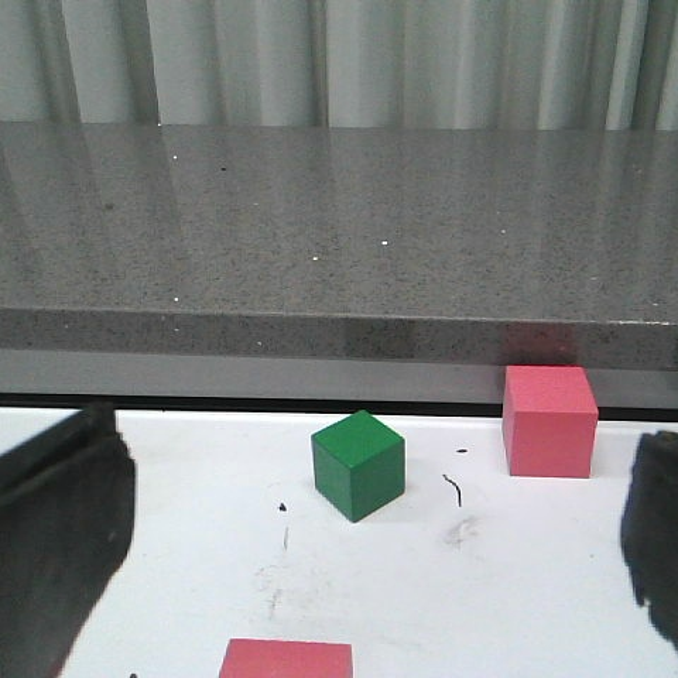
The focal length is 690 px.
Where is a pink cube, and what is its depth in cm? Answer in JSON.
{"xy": [551, 415], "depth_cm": 49.1}
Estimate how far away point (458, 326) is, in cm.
54.6
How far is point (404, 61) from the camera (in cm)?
109.3
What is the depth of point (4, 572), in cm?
7.2
